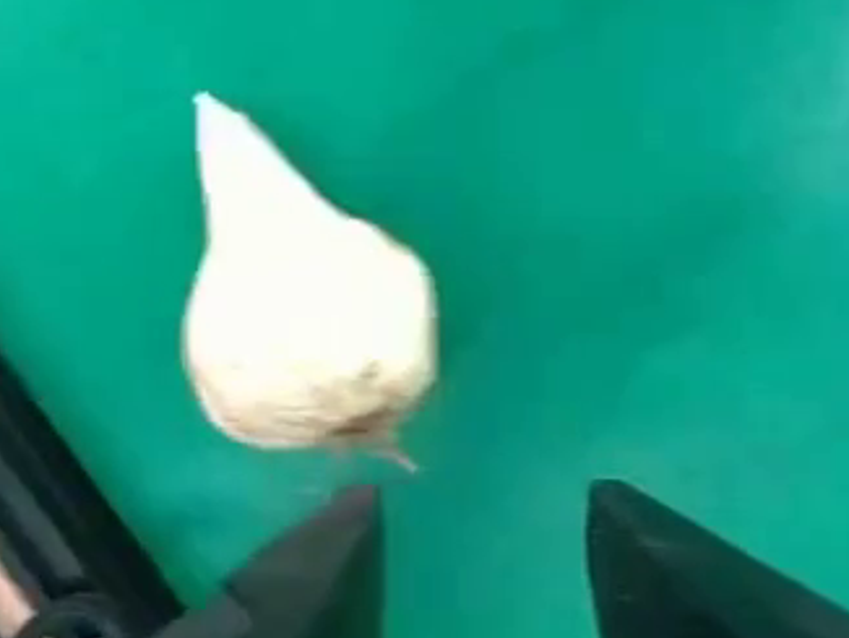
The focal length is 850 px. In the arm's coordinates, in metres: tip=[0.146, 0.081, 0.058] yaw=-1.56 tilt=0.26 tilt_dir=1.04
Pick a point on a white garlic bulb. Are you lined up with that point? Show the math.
White garlic bulb: pixel (313, 300)
Going straight down, the gripper lands at: (542, 404)
Offset right in the picture ~ -0.035 m
Offset up in the picture ~ 0.025 m
Picture right, in the arm's axes = (cos(yaw), sin(yaw)) = (cos(-1.56), sin(-1.56)) = (0.011, -1.000)
Picture up, in the arm's axes = (-sin(yaw), cos(yaw)) = (1.000, 0.011)
Move = offset right * picture right + offset up * picture up = -0.035 * (0.011, -1.000) + 0.025 * (1.000, 0.011) = (0.025, 0.035) m
Goal = tip + move = (0.146, 0.081) + (0.025, 0.035) = (0.171, 0.116) m
Distance to move = sqrt(0.025**2 + 0.035**2) = 0.043 m
Lined up (within 0.02 m)? 0.043 >= 0.02, so no
